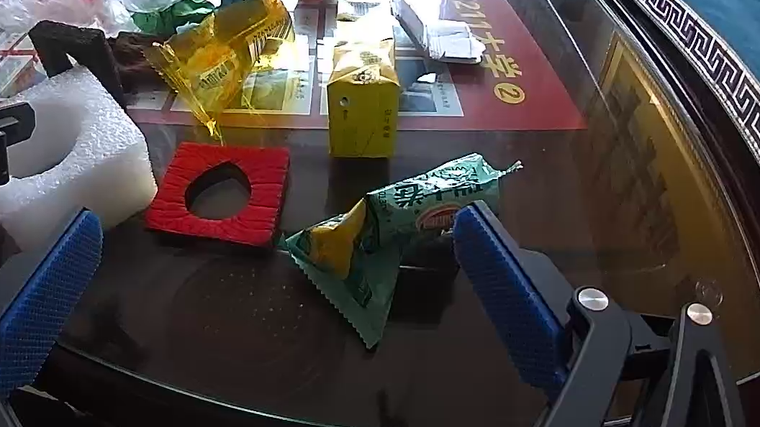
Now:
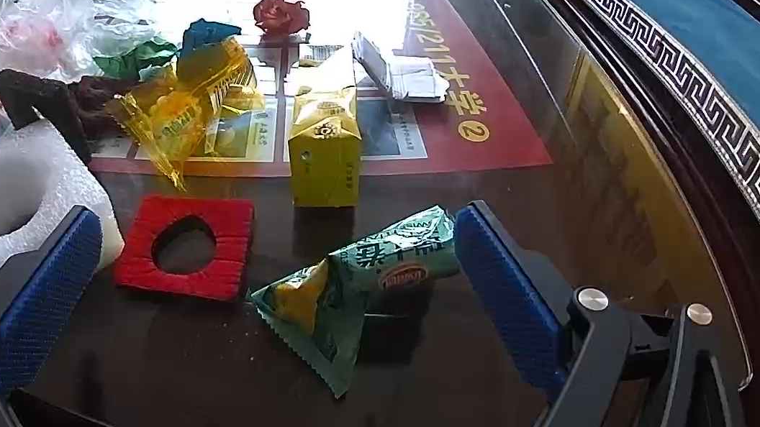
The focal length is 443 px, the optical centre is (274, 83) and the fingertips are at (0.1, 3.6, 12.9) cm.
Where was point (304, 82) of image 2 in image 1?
[342, 36]
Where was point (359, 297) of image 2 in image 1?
[395, 241]
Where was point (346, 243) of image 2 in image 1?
[384, 185]
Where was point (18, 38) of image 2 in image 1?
out of view
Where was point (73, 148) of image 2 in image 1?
[110, 92]
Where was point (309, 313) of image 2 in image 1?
[344, 256]
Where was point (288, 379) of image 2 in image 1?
[320, 325]
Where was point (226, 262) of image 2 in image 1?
[260, 208]
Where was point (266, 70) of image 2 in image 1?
[304, 28]
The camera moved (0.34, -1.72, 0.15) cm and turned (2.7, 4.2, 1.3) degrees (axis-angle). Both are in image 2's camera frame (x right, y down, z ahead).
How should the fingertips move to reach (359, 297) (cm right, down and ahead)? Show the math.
Same point in image 1: (395, 241)
Lens distortion: too large to triangulate
Depth ≈ 15.9 cm
Right of the camera ≈ 3.4 cm
Down from the camera ≈ 8.5 cm
Offset = (right, down, depth) − fingertips = (3.4, 8.5, 15.9) − (0.1, 3.6, 12.9) = (3.3, 4.9, 3.0) cm
Is that point where the fingertips would close? no
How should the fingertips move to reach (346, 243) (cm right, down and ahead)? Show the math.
Same point in image 1: (384, 185)
Lens distortion: too large to triangulate
Depth ≈ 22.5 cm
Right of the camera ≈ 3.9 cm
Down from the camera ≈ 8.6 cm
Offset = (right, down, depth) − fingertips = (3.9, 8.6, 22.5) − (0.1, 3.6, 12.9) = (3.8, 5.0, 9.6) cm
Is that point where the fingertips would close? no
